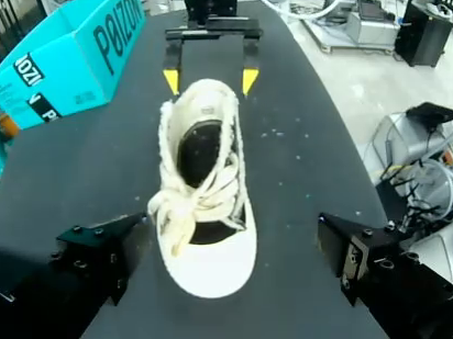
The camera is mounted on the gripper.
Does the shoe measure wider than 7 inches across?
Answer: No
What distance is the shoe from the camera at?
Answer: 7.0 inches
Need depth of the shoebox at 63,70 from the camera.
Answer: 12.1 inches
